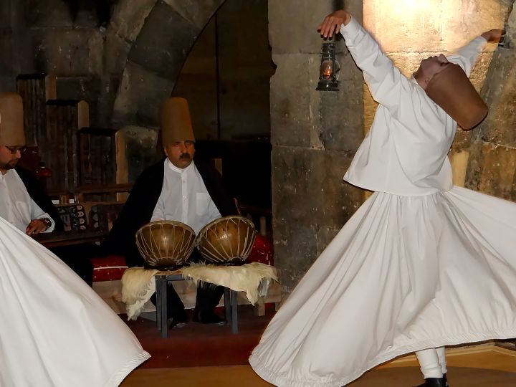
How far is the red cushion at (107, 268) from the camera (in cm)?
711.3
